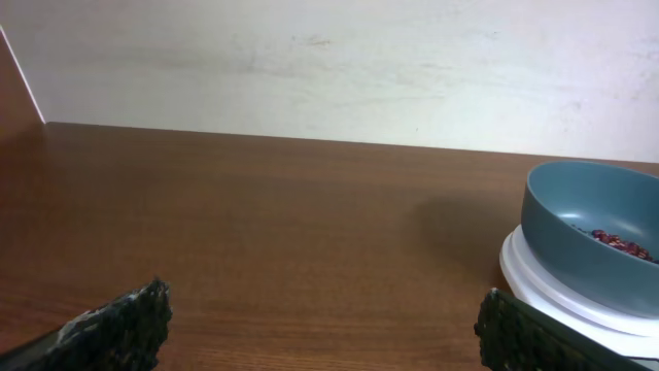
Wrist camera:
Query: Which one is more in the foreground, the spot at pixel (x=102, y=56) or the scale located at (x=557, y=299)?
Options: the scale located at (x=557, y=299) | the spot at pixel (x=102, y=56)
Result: the scale located at (x=557, y=299)
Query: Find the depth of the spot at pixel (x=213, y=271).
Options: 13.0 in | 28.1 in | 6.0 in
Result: 13.0 in
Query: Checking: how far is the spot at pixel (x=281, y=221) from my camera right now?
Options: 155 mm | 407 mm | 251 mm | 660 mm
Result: 407 mm
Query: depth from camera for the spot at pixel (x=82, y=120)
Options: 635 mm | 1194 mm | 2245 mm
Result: 635 mm
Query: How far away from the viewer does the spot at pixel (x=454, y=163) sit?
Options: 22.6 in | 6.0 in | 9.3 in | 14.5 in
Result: 22.6 in
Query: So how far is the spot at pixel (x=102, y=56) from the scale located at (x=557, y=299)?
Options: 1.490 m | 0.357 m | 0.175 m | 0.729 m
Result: 0.729 m
